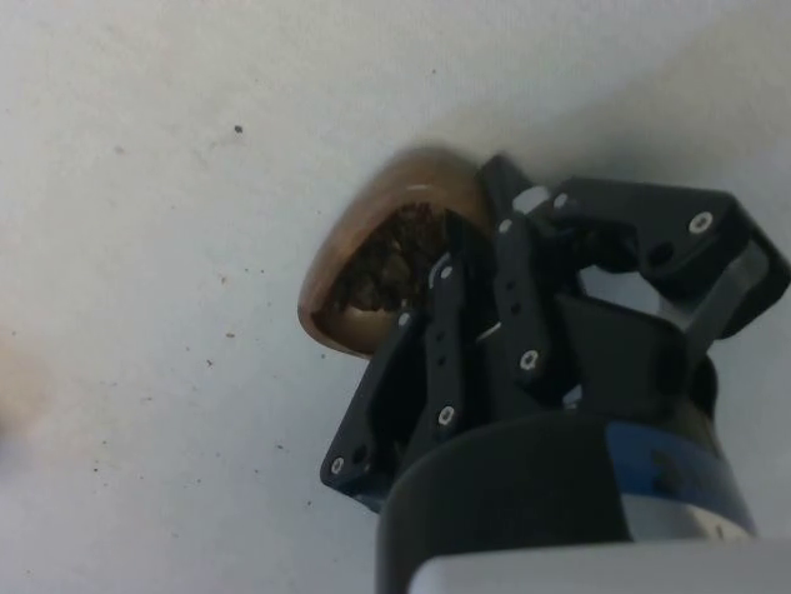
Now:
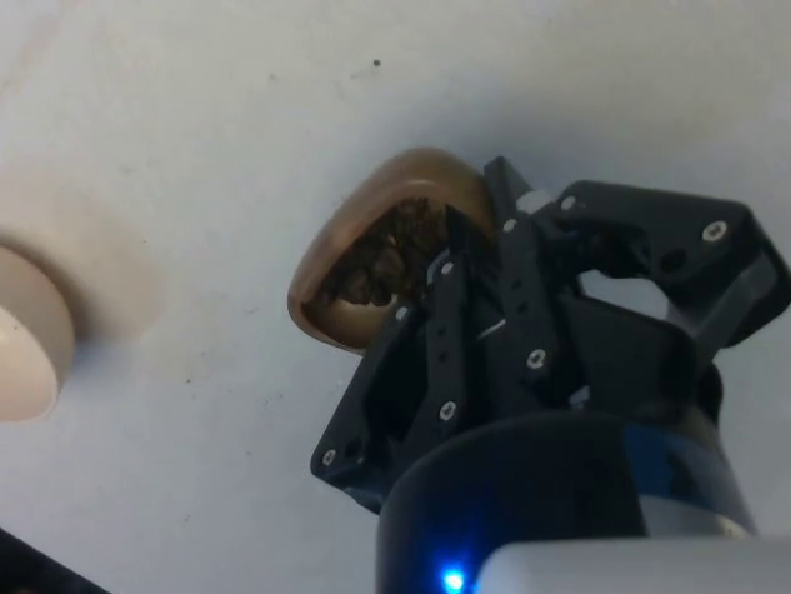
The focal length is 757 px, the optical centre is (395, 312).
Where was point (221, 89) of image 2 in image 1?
[61, 168]
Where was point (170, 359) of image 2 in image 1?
[71, 448]
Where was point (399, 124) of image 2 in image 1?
[276, 197]
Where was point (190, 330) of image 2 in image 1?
[86, 419]
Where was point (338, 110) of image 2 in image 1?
[201, 185]
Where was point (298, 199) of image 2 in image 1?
[176, 281]
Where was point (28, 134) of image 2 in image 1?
out of view
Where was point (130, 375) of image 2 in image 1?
[32, 465]
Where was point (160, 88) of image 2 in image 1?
out of view
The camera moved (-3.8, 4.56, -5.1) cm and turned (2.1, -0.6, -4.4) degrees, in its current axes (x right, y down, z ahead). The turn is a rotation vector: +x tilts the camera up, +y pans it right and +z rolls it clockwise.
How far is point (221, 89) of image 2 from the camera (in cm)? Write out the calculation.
In image 1: (61, 168)
Lens distortion: small
Without the rotation = (61, 168) rotated by (-2.1, 0.6, 4.4) degrees = (83, 173)
Shift in x = 83 - 221 = -138 px
Pixels from centre = 83 - 395 = -312 px
Depth = (focal length * move right - pixels from centre * move ahead) / shift = (757 * (-3.8) - (-312) * (-5.1)) / (-138) = (-2876.6 - 1591.2) / (-138) = -4467.8 / (-138) = 32.4 cm
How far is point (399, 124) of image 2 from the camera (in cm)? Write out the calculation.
In image 1: (276, 197)
Lens distortion: small
Without the rotation = (276, 197) rotated by (-2.1, 0.6, 4.4) degrees = (293, 217)
Shift in x = 293 - 399 = -106 px
Pixels from centre = 293 - 395 = -102 px
Depth = (focal length * move right - pixels from centre * move ahead) / shift = (757 * (-3.8) - (-102) * (-5.1)) / (-106) = (-2876.6 - 520.2) / (-106) = -3396.8 / (-106) = 32.0 cm
